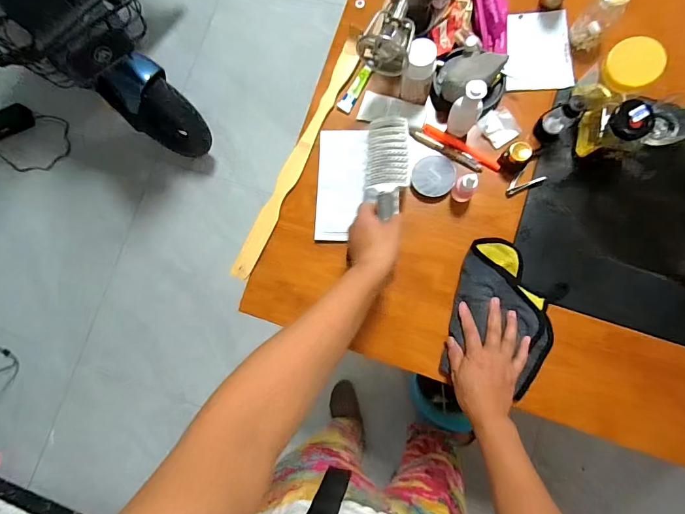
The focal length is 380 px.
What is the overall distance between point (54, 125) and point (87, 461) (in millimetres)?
1266

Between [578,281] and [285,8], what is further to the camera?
[285,8]

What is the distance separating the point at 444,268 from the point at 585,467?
1.08 metres

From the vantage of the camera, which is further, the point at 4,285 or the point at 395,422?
the point at 4,285

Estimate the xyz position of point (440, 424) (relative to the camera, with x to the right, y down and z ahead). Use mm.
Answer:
(279, 478, 1084)

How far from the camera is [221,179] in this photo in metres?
1.42

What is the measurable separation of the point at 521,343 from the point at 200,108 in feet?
4.19

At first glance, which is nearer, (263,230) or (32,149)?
(263,230)

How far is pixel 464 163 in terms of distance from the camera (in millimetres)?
613

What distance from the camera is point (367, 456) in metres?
1.26

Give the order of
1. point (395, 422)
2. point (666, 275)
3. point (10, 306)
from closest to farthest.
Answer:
point (666, 275), point (395, 422), point (10, 306)

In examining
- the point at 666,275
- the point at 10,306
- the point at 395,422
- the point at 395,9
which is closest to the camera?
the point at 395,9

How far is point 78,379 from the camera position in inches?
53.91

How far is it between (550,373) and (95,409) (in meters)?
1.47

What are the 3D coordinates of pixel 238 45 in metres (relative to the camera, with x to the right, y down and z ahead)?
(-0.389, -0.798, 1.406)

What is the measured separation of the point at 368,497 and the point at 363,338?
0.21 m

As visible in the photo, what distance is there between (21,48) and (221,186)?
64.8cm

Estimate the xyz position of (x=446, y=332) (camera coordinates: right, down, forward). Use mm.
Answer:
(161, 117, 585)

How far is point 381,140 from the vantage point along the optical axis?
599mm

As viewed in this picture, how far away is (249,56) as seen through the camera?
1.40m

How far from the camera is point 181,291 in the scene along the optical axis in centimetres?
142.8

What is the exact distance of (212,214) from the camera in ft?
4.70

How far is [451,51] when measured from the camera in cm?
61.8
